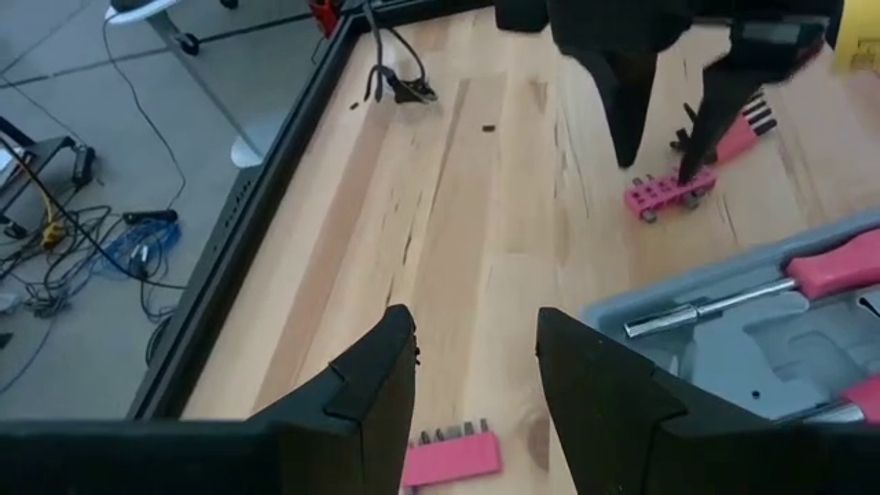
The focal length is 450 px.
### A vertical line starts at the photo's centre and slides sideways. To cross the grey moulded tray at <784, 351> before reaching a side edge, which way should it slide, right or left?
right

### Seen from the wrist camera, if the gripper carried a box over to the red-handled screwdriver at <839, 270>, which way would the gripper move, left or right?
right

